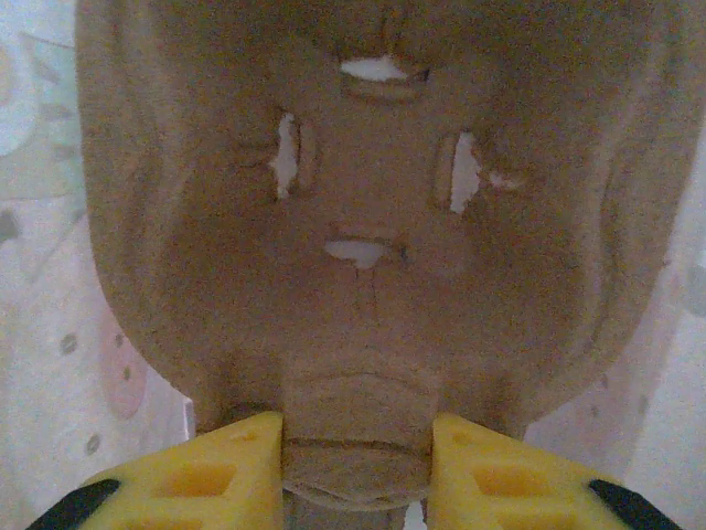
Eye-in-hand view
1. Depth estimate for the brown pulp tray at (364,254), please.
4.7in
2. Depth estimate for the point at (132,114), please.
2.8in
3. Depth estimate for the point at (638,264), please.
3.0in
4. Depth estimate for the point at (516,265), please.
3.8in
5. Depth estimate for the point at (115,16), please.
2.7in
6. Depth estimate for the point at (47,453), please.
6.1in
